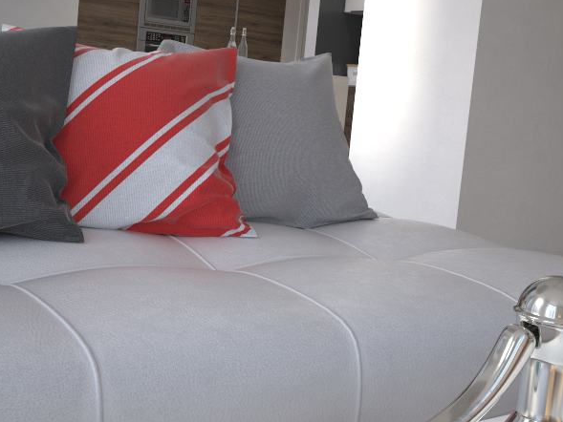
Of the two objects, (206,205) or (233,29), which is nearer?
(206,205)

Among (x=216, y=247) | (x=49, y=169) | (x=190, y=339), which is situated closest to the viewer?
(x=190, y=339)

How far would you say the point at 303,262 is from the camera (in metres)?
1.59

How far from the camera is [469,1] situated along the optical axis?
3583 millimetres

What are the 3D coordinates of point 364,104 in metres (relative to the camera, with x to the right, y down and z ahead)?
(0.41, -0.52, 4.14)

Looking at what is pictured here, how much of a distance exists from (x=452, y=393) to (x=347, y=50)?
642cm

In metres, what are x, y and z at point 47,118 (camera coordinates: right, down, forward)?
(-0.45, -0.18, 1.61)

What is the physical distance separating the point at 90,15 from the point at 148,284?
6655 mm

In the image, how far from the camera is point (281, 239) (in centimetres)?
179

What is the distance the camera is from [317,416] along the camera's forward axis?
123 cm

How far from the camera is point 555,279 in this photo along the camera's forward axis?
233 mm

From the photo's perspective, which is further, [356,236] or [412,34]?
[412,34]

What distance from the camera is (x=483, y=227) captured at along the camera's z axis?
3.77m

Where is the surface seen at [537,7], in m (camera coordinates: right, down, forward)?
(1.14, -0.91, 3.74)

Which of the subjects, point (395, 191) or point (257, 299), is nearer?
point (257, 299)

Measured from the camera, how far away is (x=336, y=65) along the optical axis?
7.52 m

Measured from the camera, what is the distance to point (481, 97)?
11.9 feet

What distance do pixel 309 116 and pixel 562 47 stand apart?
229 centimetres

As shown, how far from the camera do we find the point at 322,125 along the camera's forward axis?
2.05 meters

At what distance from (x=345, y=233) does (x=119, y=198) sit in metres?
0.57

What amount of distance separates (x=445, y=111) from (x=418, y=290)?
2359mm

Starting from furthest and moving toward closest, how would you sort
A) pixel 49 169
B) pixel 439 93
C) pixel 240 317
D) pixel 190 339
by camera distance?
pixel 439 93, pixel 49 169, pixel 240 317, pixel 190 339

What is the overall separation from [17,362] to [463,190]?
289 centimetres
